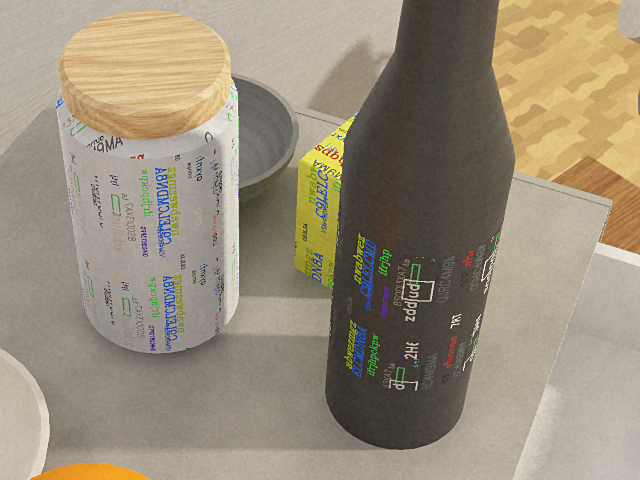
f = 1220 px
Where along the depth axis is the jar at (152,177), counting from the camera (inches)? Leave out the unit.
Answer: 17.8
What's the distance from my viewpoint to the spot at pixel (130,144) (inches)? Leave out the unit.
Answer: 17.6
What's the range from the camera to the spot at pixel (410,417) (inches)? Leave out the unit.
Answer: 19.2
Can you measure the spot at pixel (413,101) to the jar at (152,177) (inches)? Leave out the unit.
Answer: 4.4
Estimate depth: the spot at pixel (345,106). Answer in inches. Leave out the unit.
Answer: 53.7
What's the distance from my viewpoint to the spot at pixel (361,265) (inches)? Leave out the unit.
Answer: 17.3
How far is the spot at pixel (410,417) to the spot at pixel (361,265) (inches)? Leave out the unit.
Answer: 3.2
